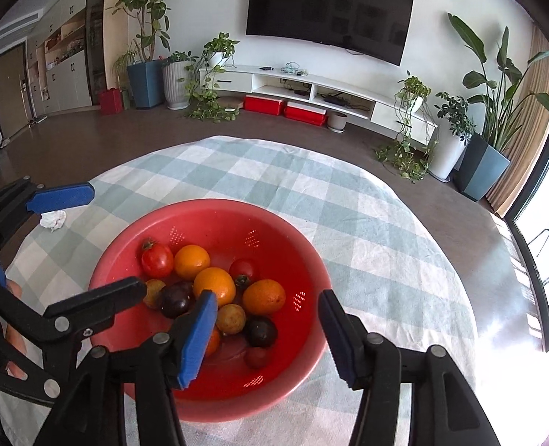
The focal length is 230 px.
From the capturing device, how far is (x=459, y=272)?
3.014 feet

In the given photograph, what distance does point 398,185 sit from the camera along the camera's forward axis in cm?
137.5

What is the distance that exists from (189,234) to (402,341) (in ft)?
0.840

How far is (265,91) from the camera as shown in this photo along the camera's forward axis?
68.76 inches

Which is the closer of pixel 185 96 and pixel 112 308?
pixel 112 308

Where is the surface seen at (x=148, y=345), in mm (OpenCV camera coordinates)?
(-45, 43, 63)

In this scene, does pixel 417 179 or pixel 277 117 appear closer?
pixel 417 179

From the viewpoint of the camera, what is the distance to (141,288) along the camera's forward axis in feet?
0.311

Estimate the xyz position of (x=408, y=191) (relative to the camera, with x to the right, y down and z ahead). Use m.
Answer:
(0.916, -0.230, 1.356)

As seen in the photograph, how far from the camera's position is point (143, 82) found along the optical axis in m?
1.724

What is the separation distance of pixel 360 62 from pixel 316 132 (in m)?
0.802

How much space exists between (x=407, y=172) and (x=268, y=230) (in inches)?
65.81

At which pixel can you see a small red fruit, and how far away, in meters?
[256, 357], 0.162 meters

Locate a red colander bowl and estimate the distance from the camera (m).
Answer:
[228, 409], 0.097 m

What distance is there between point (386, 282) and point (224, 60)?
216.4 centimetres

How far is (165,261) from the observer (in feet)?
0.615

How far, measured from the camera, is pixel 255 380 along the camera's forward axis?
5.28 inches

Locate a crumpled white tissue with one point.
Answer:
[53, 220]

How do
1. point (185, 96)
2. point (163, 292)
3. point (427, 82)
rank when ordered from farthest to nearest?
point (185, 96) > point (427, 82) > point (163, 292)

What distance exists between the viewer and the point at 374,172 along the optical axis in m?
1.441

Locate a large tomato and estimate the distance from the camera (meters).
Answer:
(157, 260), 0.184 meters
